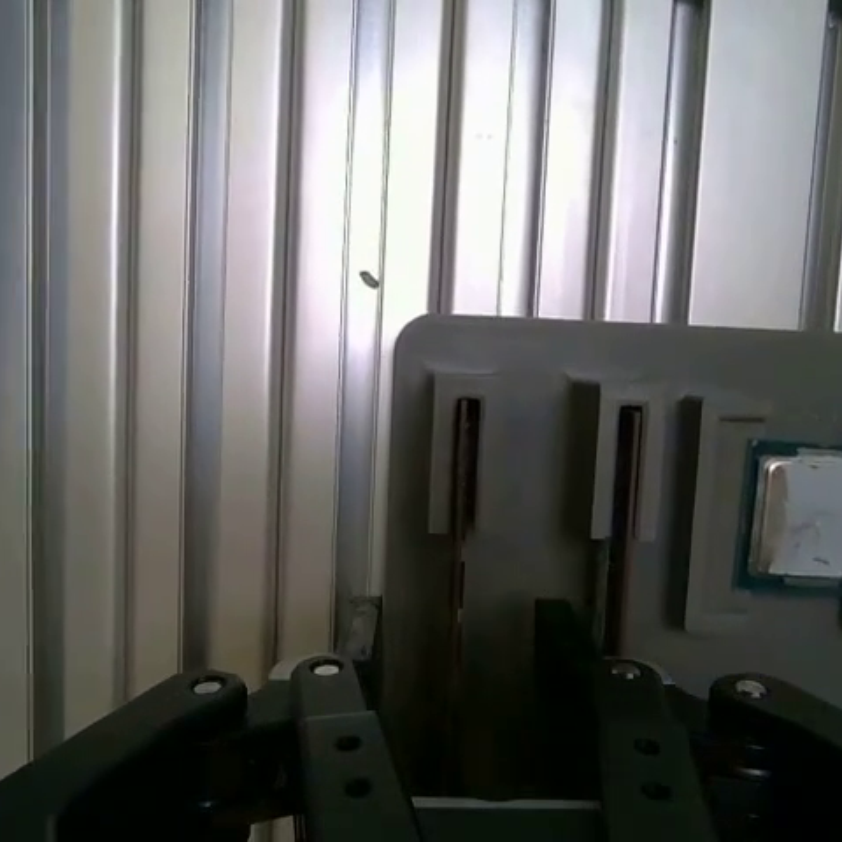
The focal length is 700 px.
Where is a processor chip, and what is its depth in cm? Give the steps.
Pixel: (816, 499)
Opposite edges: (811, 588), (820, 447)
Span in the image = sqrt((820 - 811)^2 + (588 - 447)^2) = 141 px
Actual span ≈ 3.5 cm
Distance from the camera = focal length * actual span / span in the image = 700 * 3.5 / 141 = 17.4 cm
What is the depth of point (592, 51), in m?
0.17
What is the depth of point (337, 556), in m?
0.18
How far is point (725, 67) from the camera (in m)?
0.17
